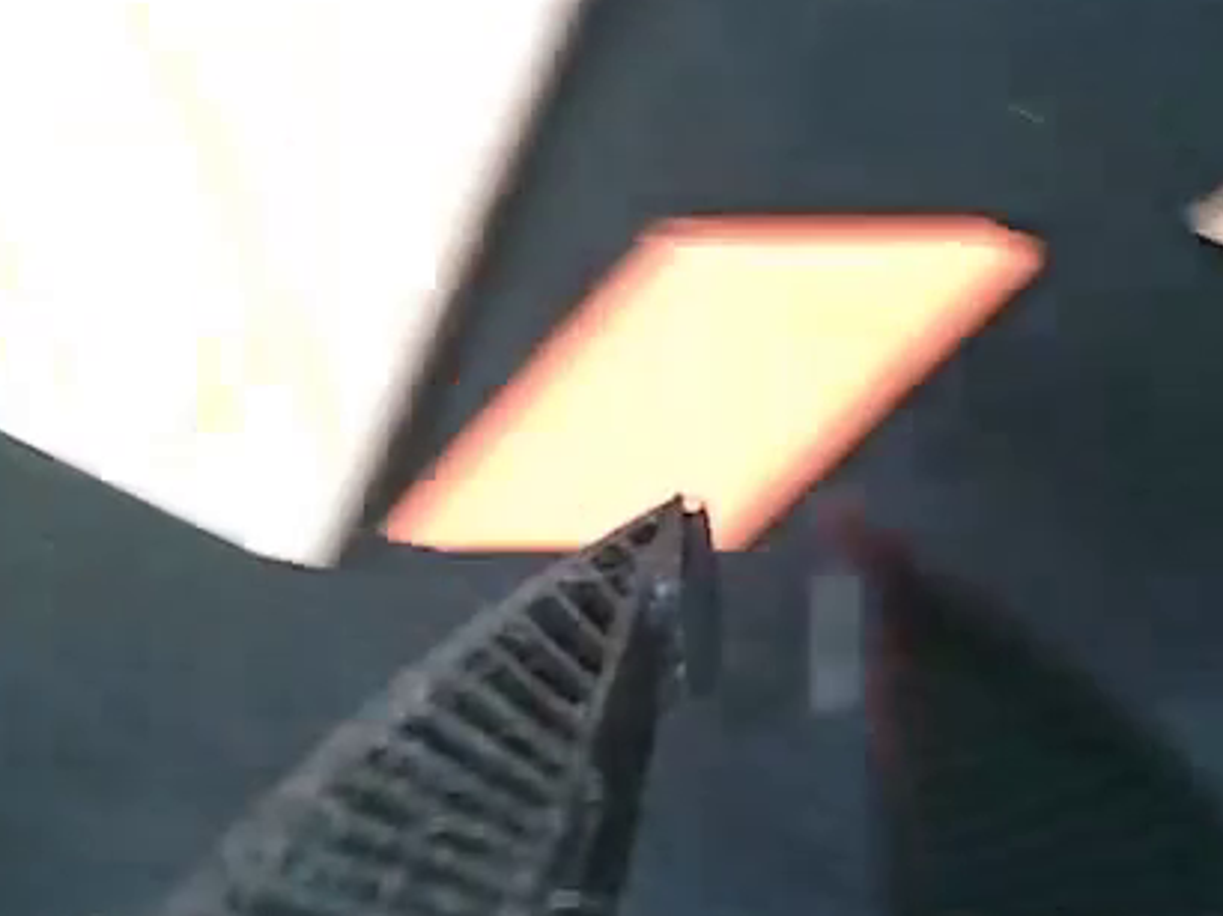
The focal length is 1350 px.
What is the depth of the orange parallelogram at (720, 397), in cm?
15.7
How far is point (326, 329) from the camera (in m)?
0.150
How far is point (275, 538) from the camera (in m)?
0.158
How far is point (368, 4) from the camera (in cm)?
13.8
